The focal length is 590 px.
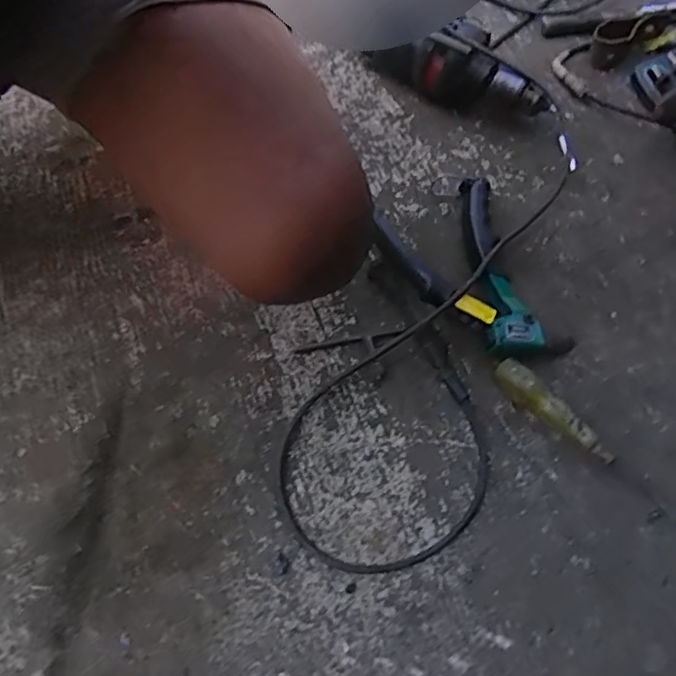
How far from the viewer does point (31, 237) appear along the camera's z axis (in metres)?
0.615

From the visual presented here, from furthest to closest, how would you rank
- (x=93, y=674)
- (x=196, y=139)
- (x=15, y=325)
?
(x=15, y=325), (x=93, y=674), (x=196, y=139)

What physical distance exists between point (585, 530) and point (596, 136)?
1.373ft

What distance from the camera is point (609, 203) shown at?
606mm

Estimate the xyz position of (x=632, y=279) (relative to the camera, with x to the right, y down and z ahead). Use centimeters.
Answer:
(28.6, -5.7, 57.3)

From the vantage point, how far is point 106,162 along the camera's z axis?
63.9 cm

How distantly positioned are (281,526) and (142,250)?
12.28 inches

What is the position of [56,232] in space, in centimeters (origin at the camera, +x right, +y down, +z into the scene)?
(-29.5, -11.1, 61.6)

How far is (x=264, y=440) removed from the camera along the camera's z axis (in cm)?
52.1

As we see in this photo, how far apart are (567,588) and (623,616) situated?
4.5 centimetres

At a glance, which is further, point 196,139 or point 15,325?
point 15,325

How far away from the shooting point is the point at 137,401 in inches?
21.15

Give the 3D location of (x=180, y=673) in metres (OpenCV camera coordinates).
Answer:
(-0.120, 0.257, 0.450)

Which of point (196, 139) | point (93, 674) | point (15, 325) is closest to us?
point (196, 139)

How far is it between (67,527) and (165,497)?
0.083 meters

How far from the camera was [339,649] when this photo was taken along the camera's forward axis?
457 mm

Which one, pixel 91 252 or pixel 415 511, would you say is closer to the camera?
pixel 415 511

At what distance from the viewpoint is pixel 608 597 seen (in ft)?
1.527

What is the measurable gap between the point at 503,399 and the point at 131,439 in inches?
13.14

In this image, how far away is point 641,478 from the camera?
0.491 metres

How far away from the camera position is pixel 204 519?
19.42 inches

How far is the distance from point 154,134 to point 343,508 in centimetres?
32.2

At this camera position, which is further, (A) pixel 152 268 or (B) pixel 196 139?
(A) pixel 152 268
